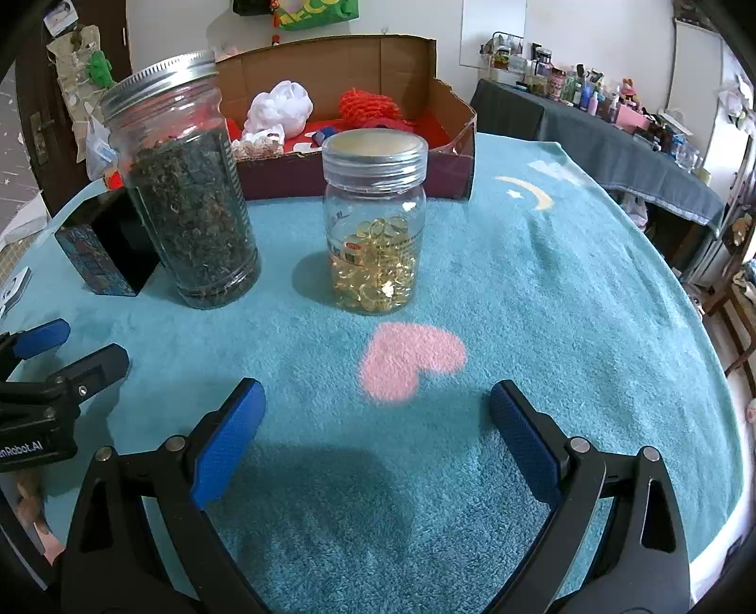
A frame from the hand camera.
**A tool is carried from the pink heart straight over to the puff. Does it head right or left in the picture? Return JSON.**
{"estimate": "left"}

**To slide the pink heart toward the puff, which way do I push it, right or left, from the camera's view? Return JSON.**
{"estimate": "left"}

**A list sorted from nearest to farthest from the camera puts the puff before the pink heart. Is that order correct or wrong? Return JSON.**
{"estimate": "wrong"}

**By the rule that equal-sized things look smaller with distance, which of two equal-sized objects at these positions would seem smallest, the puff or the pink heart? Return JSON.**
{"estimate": "the puff"}

